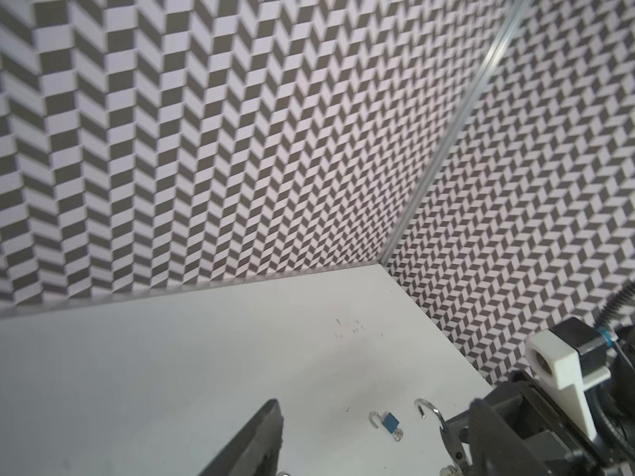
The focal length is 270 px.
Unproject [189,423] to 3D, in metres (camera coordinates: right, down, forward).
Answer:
(-0.170, 0.237, 0.386)

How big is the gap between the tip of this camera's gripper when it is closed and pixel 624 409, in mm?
247

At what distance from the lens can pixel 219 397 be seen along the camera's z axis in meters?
0.42

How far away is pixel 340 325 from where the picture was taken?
0.61 m

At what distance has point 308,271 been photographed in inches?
30.03

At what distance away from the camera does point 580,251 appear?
1.661ft

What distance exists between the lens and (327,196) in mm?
661

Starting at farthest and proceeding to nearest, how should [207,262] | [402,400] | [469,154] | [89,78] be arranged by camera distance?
1. [469,154]
2. [207,262]
3. [402,400]
4. [89,78]

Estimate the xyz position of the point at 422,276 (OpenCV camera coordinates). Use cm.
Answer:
(35.7, 12.1, 83.4)

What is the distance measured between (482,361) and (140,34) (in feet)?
3.06

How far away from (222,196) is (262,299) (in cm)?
21.2

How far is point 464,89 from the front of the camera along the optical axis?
67.8 cm

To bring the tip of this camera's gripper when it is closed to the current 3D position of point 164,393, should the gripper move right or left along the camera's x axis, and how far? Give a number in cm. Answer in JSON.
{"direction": "left", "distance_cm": 22.8}

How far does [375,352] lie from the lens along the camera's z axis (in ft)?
1.90

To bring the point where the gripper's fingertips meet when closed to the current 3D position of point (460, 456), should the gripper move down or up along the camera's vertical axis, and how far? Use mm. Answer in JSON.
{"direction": "down", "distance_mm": 115}

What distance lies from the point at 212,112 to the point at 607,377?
54.3 centimetres

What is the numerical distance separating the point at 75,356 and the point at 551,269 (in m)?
0.90

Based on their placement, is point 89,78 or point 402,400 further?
point 402,400

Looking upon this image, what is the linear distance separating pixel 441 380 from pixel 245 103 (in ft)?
2.15

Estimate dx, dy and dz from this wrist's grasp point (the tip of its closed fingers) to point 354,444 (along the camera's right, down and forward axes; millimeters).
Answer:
(41, 259, 322)

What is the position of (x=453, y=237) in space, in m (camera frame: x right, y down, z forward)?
(0.416, -0.003, 0.748)

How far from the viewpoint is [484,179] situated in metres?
0.68

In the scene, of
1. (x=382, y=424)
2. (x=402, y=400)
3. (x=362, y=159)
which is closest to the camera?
(x=382, y=424)

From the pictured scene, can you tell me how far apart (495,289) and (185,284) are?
75.6 centimetres

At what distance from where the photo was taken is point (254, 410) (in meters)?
0.42

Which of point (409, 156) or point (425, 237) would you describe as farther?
point (425, 237)
